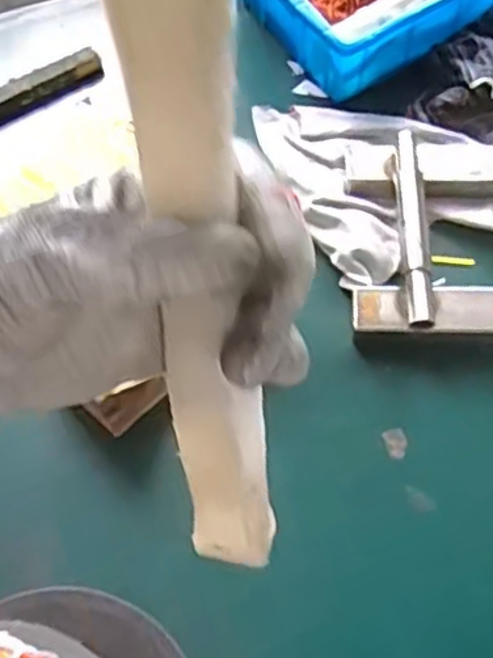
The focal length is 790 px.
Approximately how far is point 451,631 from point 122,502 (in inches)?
9.66

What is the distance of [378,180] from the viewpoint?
67.4 cm

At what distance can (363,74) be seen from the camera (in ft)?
2.350

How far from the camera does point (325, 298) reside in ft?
2.141

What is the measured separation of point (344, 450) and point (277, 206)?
0.402m

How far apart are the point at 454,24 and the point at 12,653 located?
0.641 metres

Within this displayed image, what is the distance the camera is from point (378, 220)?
0.658 meters

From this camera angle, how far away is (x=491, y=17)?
29.72 inches

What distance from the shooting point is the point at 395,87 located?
2.380ft

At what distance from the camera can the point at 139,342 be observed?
25.5cm

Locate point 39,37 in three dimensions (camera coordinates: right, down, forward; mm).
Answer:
(-204, -288, 773)

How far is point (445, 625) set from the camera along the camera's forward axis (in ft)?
1.781

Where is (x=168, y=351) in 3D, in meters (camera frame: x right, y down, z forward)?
(-0.025, 0.007, 0.258)

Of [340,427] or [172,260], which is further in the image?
[340,427]

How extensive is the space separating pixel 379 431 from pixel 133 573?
0.205 meters

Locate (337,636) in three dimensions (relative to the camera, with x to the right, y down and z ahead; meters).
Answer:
(0.062, 0.207, 0.549)

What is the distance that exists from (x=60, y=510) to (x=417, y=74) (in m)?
0.489

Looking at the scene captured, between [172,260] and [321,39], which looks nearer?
[172,260]

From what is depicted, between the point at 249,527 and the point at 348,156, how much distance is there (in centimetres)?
45.1

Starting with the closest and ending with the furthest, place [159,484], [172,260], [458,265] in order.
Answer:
[172,260] < [159,484] < [458,265]

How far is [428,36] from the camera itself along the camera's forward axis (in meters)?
0.726

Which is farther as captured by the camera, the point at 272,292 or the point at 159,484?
the point at 159,484

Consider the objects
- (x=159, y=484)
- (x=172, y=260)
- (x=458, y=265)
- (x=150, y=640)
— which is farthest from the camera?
(x=458, y=265)
